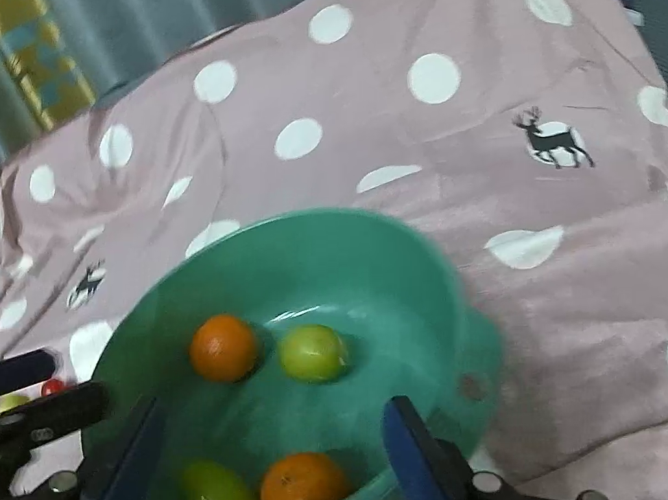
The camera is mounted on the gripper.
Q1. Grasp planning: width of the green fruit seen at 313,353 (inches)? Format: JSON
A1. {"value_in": 1.6}

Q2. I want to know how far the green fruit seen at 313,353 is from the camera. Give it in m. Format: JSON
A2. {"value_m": 0.226}

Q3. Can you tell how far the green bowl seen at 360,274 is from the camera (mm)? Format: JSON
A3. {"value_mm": 248}

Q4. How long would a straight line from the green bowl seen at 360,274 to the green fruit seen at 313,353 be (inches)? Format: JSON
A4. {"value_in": 2.4}

